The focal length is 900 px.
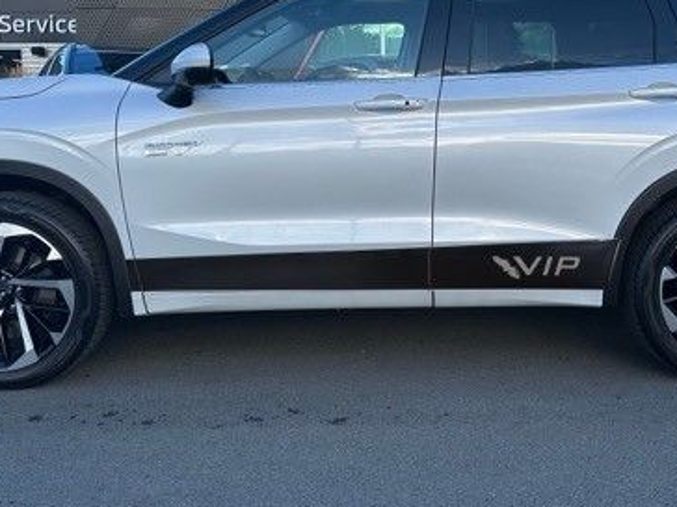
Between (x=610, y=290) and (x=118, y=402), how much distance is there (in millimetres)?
2218

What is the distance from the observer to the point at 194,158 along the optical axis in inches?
150

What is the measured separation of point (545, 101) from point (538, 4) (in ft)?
1.67

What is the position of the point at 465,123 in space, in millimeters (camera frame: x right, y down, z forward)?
(543, -554, 3803)

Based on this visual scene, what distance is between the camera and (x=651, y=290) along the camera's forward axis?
155 inches

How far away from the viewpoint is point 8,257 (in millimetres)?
4001

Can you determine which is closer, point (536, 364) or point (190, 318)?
point (536, 364)

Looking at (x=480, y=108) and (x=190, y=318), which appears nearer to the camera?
(x=480, y=108)

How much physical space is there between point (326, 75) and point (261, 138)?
41 centimetres

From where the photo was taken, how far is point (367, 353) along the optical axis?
181 inches

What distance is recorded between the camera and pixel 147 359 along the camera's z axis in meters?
4.58

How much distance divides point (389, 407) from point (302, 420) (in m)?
0.38

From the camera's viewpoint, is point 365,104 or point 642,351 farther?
point 642,351

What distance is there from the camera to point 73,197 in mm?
3935

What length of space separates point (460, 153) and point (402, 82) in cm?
40

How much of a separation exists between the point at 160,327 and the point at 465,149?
2150 mm

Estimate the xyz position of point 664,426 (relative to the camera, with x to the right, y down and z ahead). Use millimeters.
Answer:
(1317, 696, 3652)

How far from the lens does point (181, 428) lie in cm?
375

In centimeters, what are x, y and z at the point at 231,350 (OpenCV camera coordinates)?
(-54, 49, 467)

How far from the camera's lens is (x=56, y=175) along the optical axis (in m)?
3.87

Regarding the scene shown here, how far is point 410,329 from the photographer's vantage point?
4949 millimetres
